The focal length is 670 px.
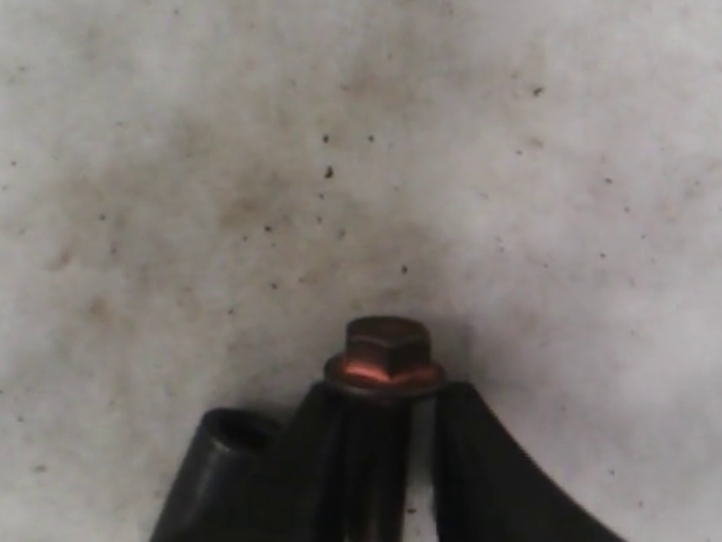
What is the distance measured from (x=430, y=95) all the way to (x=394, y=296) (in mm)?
36

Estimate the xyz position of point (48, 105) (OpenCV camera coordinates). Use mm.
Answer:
(-53, -28, 114)

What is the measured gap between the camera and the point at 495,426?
9.8 centimetres

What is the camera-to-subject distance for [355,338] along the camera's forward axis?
4.29 inches

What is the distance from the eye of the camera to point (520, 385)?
12.3 cm

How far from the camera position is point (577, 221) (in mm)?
119

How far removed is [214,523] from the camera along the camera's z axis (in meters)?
0.073

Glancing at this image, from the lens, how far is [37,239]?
0.117m

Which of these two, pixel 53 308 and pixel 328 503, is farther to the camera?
pixel 53 308

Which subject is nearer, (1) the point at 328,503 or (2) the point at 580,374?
(1) the point at 328,503

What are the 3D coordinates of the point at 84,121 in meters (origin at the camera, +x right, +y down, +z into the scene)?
(-0.047, -0.026, 0.115)

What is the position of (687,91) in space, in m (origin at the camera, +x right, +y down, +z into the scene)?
(0.058, -0.032, 0.116)

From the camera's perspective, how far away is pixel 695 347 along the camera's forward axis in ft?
0.402

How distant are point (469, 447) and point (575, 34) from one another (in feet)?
0.239

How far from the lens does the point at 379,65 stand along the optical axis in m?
0.115

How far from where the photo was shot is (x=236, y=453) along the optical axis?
0.109 m

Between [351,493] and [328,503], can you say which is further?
[351,493]

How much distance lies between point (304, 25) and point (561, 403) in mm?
82

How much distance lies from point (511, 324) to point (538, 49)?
49 mm

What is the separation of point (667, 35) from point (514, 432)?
0.076 metres

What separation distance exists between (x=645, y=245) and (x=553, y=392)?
1.23 inches
